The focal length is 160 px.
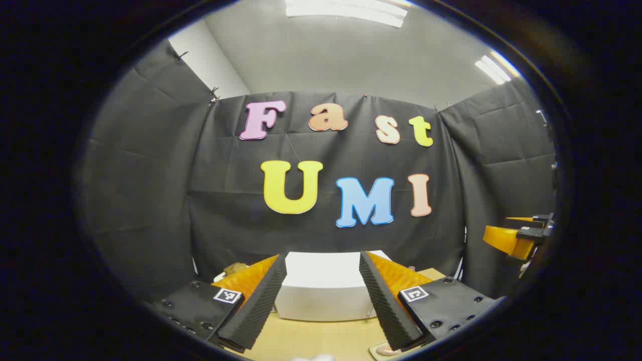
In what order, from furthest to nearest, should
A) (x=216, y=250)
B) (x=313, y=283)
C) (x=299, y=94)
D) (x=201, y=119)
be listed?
(x=299, y=94) → (x=201, y=119) → (x=216, y=250) → (x=313, y=283)

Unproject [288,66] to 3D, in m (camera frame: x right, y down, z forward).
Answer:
(-0.457, -1.898, 1.688)

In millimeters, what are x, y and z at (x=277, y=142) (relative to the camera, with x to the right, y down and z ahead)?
(-260, -280, 931)

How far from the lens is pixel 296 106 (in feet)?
3.317

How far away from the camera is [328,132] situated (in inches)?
38.31

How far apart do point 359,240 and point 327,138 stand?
0.717 m

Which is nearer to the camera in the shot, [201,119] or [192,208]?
[192,208]

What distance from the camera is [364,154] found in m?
0.957

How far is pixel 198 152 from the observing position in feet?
2.581

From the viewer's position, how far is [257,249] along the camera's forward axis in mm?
765

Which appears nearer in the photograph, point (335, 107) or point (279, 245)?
point (279, 245)

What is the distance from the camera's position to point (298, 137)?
95.1 cm

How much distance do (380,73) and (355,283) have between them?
2565mm

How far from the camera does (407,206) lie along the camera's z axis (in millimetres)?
896

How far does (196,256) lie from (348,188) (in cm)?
107.4

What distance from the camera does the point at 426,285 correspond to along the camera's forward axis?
0.063 meters

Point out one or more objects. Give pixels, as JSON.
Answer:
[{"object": "small square black-and-white marker", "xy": [226, 295]}, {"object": "flat black plate", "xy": [193, 308]}]

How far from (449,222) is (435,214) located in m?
0.167
